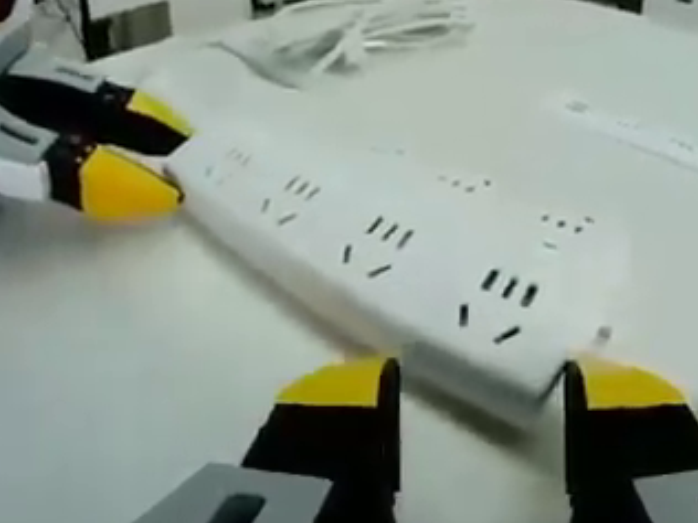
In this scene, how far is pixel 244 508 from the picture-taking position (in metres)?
0.066

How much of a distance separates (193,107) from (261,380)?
254mm

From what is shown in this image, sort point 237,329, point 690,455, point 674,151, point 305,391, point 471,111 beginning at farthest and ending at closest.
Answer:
1. point 471,111
2. point 674,151
3. point 237,329
4. point 305,391
5. point 690,455

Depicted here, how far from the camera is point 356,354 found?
156mm

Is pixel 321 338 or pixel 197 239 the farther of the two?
pixel 197 239

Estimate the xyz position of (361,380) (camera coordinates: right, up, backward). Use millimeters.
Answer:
(2, -27, -104)

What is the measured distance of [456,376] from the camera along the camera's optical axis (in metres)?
0.128

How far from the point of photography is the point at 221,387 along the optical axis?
0.150 m

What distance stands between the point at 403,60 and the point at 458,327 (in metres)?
0.341

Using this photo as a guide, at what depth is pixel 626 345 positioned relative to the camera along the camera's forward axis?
0.454 ft

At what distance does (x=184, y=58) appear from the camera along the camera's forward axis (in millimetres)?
444

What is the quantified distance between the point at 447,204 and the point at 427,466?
0.095m

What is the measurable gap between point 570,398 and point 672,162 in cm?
22.1

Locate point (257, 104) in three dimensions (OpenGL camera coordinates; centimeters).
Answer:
(-7.3, 11.2, -33.3)

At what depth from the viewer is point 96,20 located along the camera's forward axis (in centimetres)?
147.2

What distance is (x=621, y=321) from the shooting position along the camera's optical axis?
0.484 ft

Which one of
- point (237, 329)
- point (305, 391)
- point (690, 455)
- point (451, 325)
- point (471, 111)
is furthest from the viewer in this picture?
point (471, 111)

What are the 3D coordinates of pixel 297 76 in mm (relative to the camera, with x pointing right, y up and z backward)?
(-49, 150, -368)

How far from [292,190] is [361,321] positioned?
71 millimetres

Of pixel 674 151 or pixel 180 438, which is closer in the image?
pixel 180 438

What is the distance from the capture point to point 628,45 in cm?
45.2

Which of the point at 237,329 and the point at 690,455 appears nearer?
the point at 690,455

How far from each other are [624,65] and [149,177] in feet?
1.452
